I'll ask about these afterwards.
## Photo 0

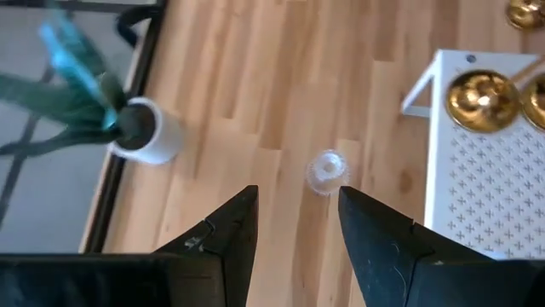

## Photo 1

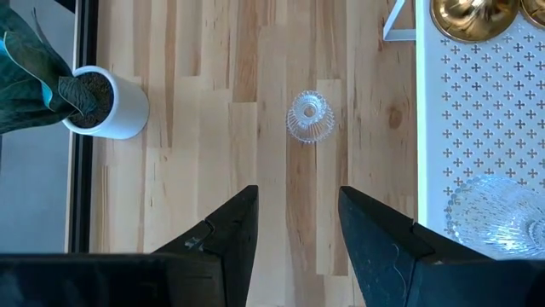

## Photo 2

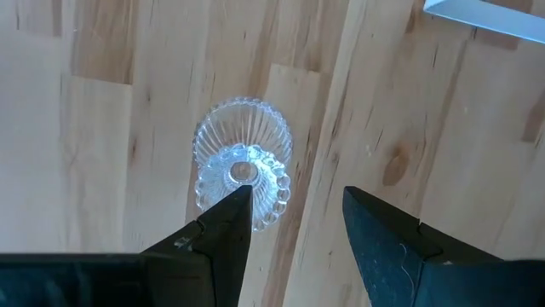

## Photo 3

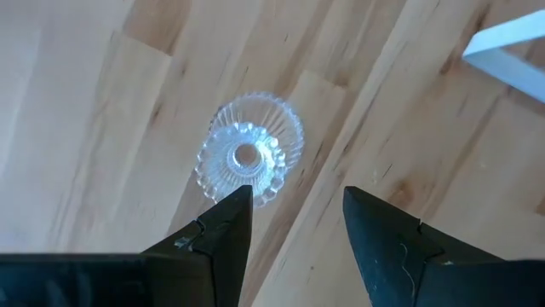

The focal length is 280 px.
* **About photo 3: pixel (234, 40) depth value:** 19.2 centimetres
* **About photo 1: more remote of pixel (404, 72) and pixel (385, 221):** Pixel (404, 72)
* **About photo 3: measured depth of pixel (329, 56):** 19.4 centimetres
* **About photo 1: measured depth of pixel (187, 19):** 43.9 centimetres
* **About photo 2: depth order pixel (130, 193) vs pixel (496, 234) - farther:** Pixel (496, 234)
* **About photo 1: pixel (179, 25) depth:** 44.0 centimetres
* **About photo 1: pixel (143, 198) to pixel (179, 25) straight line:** 28.1 centimetres
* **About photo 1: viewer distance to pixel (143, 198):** 43.2 centimetres
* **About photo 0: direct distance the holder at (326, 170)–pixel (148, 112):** 28.4 centimetres
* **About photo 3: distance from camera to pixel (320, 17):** 18.9 centimetres
